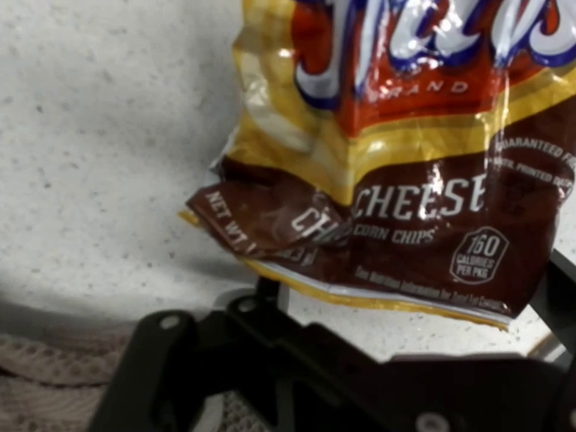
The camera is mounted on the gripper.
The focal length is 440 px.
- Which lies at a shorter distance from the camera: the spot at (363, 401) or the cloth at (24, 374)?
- The spot at (363, 401)
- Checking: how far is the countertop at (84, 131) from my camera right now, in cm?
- 14.2 centimetres
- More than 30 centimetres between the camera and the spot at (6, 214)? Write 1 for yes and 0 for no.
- 0
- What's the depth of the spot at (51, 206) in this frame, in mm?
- 154 millimetres
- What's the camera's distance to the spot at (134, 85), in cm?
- 13.5 centimetres
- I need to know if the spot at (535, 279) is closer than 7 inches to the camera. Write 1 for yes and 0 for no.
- 1
